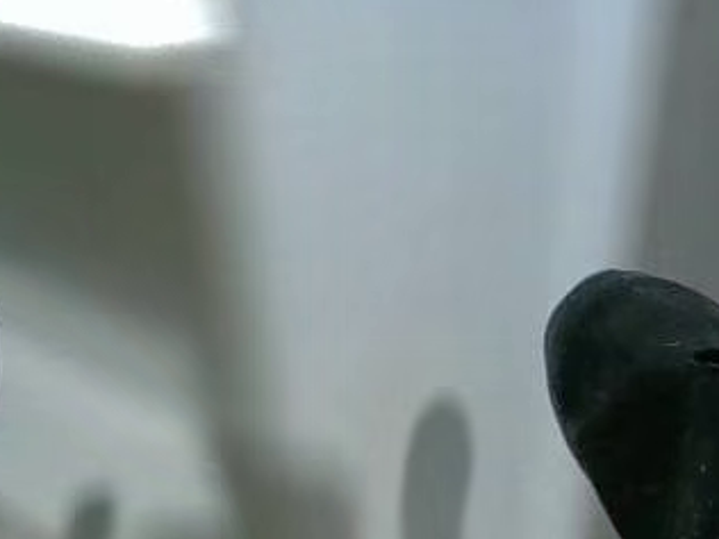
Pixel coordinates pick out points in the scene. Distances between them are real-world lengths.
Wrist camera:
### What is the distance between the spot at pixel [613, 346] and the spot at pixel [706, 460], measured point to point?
16 millimeters

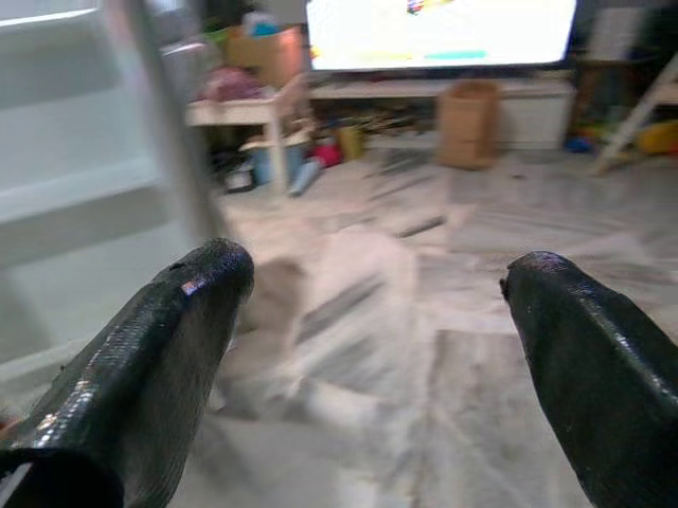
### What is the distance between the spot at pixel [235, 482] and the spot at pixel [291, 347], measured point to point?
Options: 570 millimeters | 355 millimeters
355 millimeters

